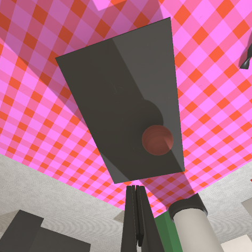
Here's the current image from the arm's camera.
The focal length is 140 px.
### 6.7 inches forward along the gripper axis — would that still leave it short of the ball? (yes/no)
No

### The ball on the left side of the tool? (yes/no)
No

